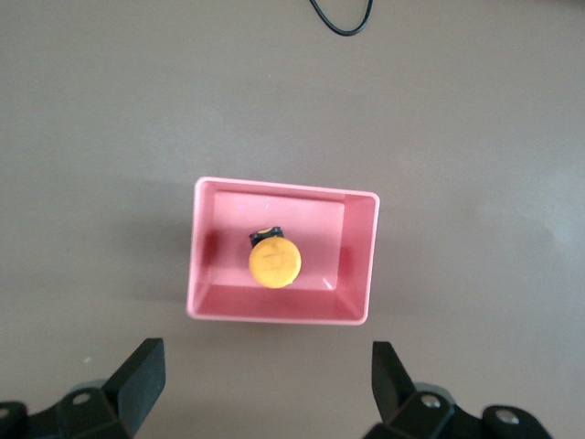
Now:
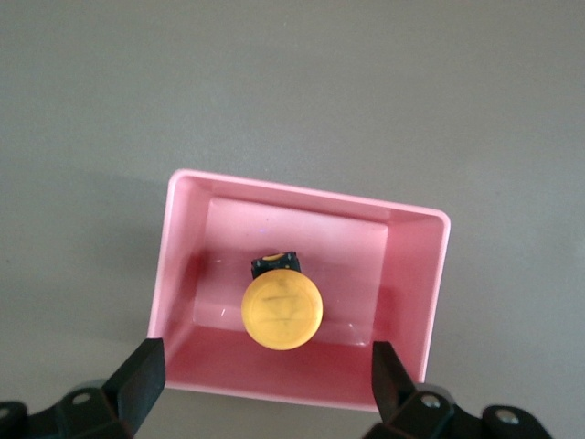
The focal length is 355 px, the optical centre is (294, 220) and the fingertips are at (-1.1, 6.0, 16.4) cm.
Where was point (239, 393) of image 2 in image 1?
[251, 318]
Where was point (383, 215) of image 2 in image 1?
[340, 197]
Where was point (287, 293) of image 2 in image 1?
[278, 251]
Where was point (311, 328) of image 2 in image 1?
[294, 272]
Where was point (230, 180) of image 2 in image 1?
[235, 182]
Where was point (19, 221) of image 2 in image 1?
[73, 219]
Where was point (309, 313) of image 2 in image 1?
[292, 263]
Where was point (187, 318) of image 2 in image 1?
[206, 280]
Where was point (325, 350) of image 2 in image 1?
[305, 293]
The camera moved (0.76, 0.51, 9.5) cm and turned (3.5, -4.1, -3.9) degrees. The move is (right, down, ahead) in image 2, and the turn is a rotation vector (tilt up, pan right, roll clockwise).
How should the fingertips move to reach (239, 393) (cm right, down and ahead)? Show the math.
Same point in image 1: (251, 318)
Lens distortion: small
Without the rotation = (251, 318) rotated by (-3.5, 4.1, 3.9) degrees = (269, 339)
Parallax in y = 339 − 393 = -54 px
Pixels from centre = 339 − 220 = 119 px
Depth = (focal length × move down − pixels from centre × move ahead) ÷ parallax = (355 × 0.51 − 119 × 9.5) ÷ (-54) = (181.05 − 1130.5) ÷ (-54) = -949.45 ÷ (-54) = 17.6 cm
Right of the camera = (x − centre x) × depth ÷ focal length = (239 − 294) × 17.6 ÷ 355 = -2.7 cm
Down from the camera = (y − centre y) × depth ÷ focal length = (393 − 220) × 17.6 ÷ 355 = 8.6 cm
From the fingertips = (right, down, depth) − fingertips = (-2.7, 8.6, 17.6) − (-1.1, 6.0, 16.4) = (-1.6, 2.6, 1.2) cm
Between the fingers? no
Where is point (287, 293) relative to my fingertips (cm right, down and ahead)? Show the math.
Same point in image 1: (278, 251)
Lens distortion: small
Without the rotation = (278, 251) rotated by (-3.5, 4.1, 3.9) degrees = (301, 273)
Parallax in y = 273 − 293 = -20 px
Pixels from centre = 273 − 220 = 53 px
Depth = (focal length × move down − pixels from centre × move ahead) ÷ parallax = (355 × 0.51 − 53 × 9.5) ÷ (-20) = (181.05 − 503.5) ÷ (-20) = -322.45 ÷ (-20) = 16.1 cm
Right of the camera = (x − centre x) × depth ÷ focal length = (287 − 294) × 16.1 ÷ 355 = -0.3 cm
Down from the camera = (y − centre y) × depth ÷ focal length = (293 − 220) × 16.1 ÷ 355 = 3.3 cm
From the fingertips = (right, down, depth) − fingertips = (-0.3, 3.3, 16.1) − (-1.1, 6.0, 16.4) = (0.8, -2.7, -0.3) cm
Between the fingers? no
